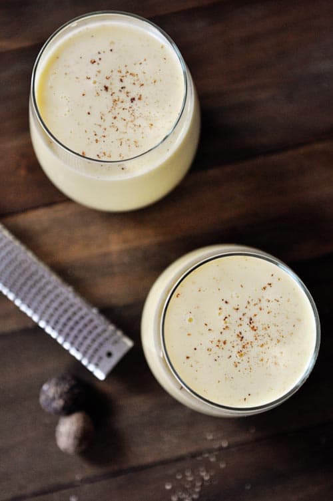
Estimate the glass cup seen at (125,171)'s real width, not how big it looks in the image. Use millimeters.
Answer: 88 mm
Wider than 40 mm? I mean the brown nutmeg seed seen at (62,394). Return a boolean.
Answer: false
Would a 40 mm slot accommodate the glass rim seen at (316,321) widthwise? Return a boolean.
Answer: false
How long would a straight line from the brown nutmeg seed seen at (62,394) to the glass of eggnog seen at (113,111) be in millimeters?
Answer: 143 mm
Estimate the glass of eggnog seen at (113,111)'s real width, not how big it looks in the image. Use millimeters.
Answer: 88 mm
What's the distance from my viewpoint to the glass of eggnog seen at (113,111) in millimeters?
Answer: 433 mm
